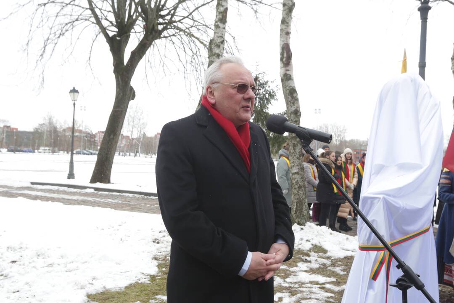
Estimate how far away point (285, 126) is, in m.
2.309
